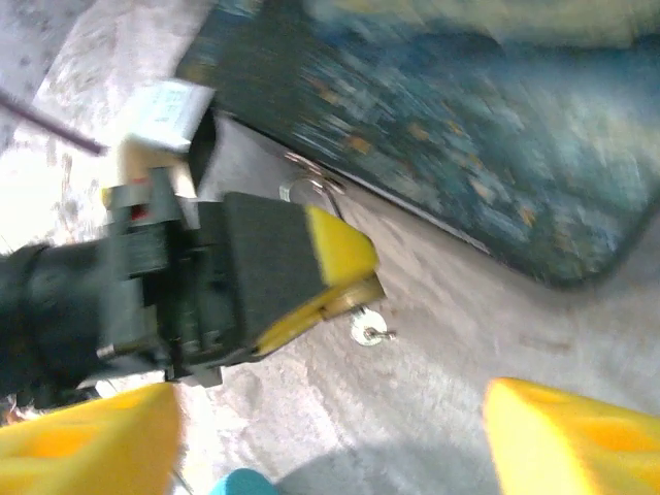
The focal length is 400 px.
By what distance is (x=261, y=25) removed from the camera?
210mm

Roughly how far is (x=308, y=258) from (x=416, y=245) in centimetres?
9.6

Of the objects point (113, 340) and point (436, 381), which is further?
point (436, 381)

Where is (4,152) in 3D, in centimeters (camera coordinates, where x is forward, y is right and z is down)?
(52.4, -43.0, -12.6)

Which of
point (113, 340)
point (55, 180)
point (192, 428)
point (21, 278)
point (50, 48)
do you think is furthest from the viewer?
point (50, 48)

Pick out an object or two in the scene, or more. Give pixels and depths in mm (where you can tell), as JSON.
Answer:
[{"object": "key", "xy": [369, 332], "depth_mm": 231}, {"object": "painted box", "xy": [463, 134]}]

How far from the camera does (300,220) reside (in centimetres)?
16.0

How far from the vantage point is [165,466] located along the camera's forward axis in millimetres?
84

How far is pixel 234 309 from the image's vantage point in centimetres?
14.6

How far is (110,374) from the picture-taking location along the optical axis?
14.7 centimetres

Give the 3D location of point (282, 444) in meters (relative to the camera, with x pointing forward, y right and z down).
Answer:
(0.239, -0.029, 0.118)

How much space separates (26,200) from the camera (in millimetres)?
464

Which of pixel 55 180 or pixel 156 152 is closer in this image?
pixel 156 152

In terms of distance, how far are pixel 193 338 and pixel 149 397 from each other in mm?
56

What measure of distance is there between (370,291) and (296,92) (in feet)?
0.317

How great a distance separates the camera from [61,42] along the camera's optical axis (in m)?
0.525

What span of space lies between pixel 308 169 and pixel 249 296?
155 millimetres

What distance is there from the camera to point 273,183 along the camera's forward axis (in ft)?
0.960
